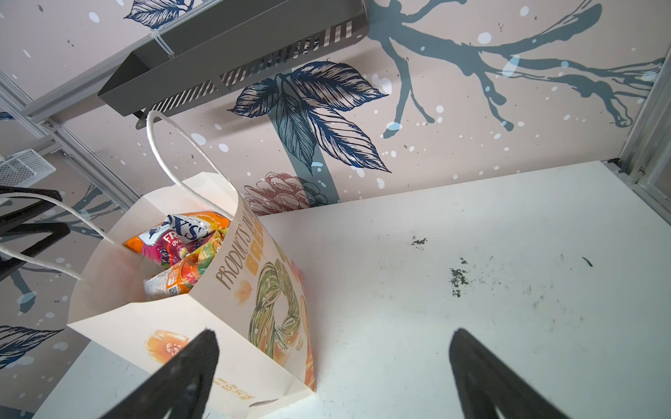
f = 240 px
> How do point column 518, row 83 and the bag at column 232, row 290 compare, which is closer to the camera?
A: point column 518, row 83 B: the bag at column 232, row 290
B
> What's the camera depth reading for point column 146, row 204?
A: 48 cm B: 32 cm
B
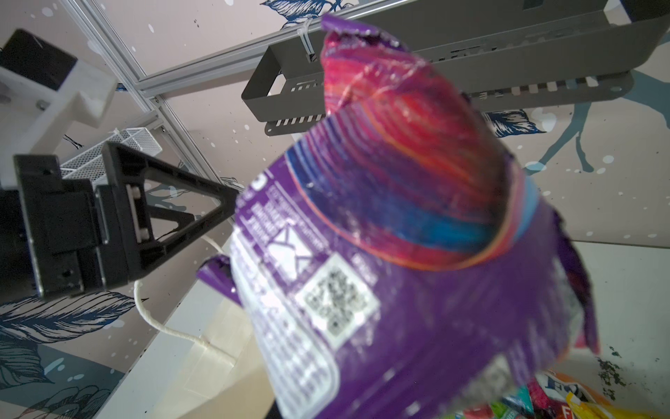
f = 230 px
> How do point column 547, row 60 and point column 116, row 103 compare, which is closer to the camera?
A: point column 547, row 60 B: point column 116, row 103
A
> What's the camera depth reading for point column 104, row 352?
A: 33 cm B: 54 cm
B
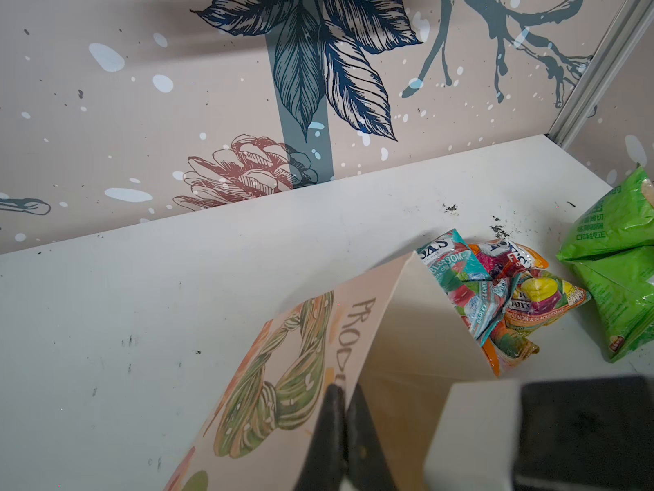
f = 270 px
> How do point column 481, row 407 and the table at column 120, row 298 compare, which is closer to the camera?
A: point column 481, row 407 B: the table at column 120, row 298
A
> What's the camera depth reading for point column 25, row 155?
A: 15 cm B: 25 cm C: 42 cm
C
